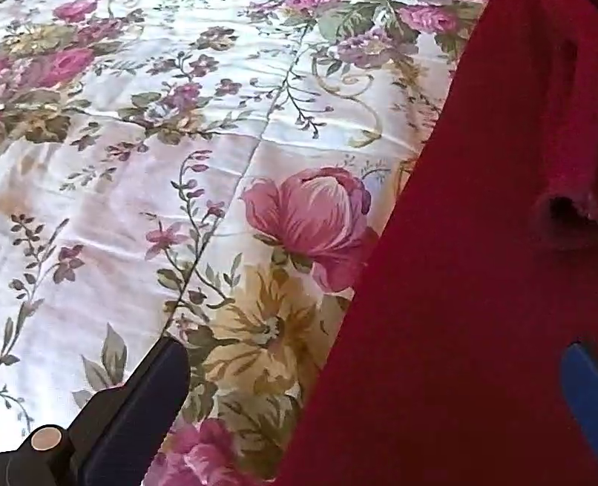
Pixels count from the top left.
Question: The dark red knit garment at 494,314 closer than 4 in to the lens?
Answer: no

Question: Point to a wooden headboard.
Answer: I don't see any wooden headboard in this image.

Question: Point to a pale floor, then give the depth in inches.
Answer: I don't see any pale floor in this image.

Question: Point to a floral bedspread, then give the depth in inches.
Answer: 80,165, 8.4 in

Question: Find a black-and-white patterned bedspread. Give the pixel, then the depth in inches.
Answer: I don't see a black-and-white patterned bedspread.

